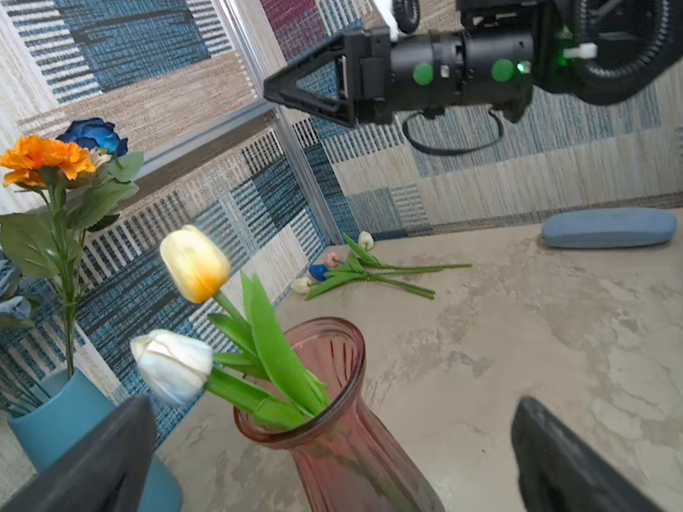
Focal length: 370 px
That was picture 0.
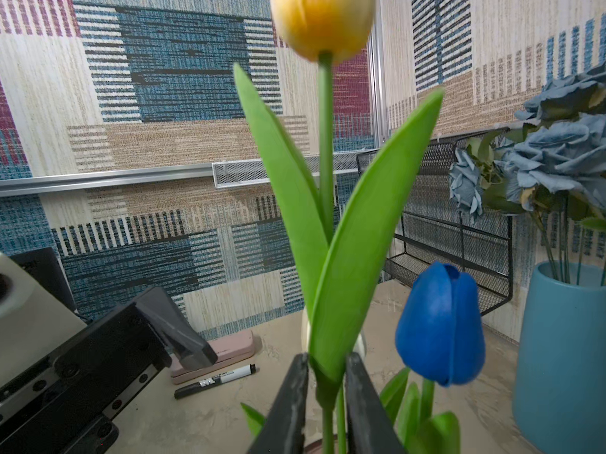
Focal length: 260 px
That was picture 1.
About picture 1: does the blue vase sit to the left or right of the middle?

right

